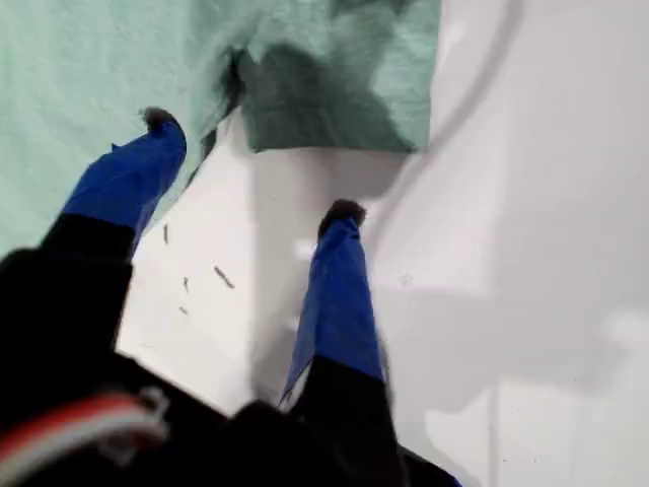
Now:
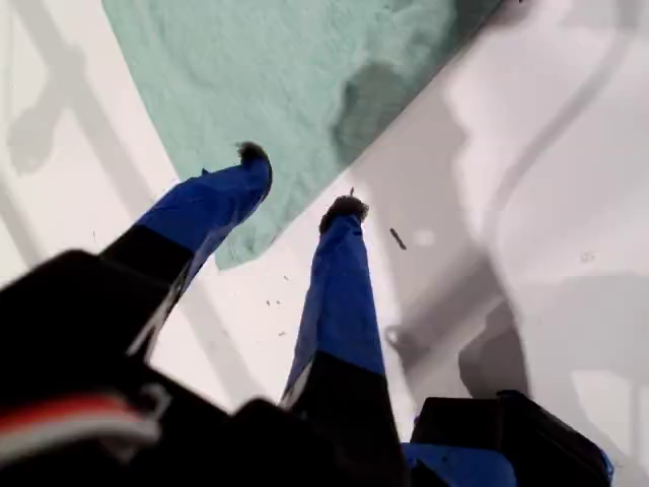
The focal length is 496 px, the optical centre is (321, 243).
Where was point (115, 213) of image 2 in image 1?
out of view
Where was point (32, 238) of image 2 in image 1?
out of view
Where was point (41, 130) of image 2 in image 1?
out of view
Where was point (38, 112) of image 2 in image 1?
out of view
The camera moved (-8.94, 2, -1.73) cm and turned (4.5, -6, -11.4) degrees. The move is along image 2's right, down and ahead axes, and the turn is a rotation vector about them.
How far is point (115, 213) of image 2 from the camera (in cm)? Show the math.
In image 1: out of view, so can't triangulate
Estimated depth ≈ 40.4 cm
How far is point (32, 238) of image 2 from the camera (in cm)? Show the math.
In image 1: out of view, so can't triangulate
Estimated depth ≈ 45.2 cm
